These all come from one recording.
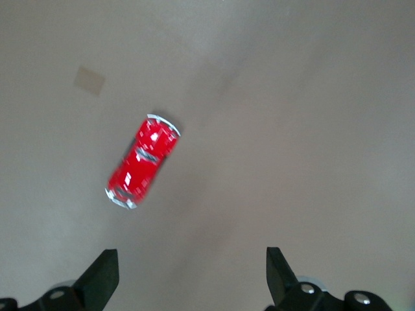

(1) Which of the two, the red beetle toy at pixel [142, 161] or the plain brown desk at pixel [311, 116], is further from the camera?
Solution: The plain brown desk
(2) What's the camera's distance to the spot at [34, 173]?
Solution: ~0.295 meters
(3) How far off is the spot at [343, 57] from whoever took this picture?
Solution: ~0.319 meters
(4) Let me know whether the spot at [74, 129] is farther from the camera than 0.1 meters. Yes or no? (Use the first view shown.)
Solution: Yes
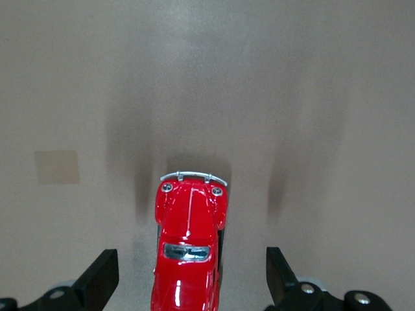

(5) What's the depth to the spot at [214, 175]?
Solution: ~0.169 meters
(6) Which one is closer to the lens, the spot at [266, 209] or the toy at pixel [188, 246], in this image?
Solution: The toy at pixel [188, 246]
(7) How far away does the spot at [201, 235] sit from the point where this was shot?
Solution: ~0.142 meters
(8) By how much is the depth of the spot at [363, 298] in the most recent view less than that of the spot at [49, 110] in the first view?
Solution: 0.187 meters
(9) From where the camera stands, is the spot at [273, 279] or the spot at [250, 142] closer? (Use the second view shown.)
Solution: The spot at [273, 279]
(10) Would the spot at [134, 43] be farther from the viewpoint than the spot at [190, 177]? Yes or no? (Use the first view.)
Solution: No
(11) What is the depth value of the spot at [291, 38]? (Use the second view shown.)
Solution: ~0.156 meters
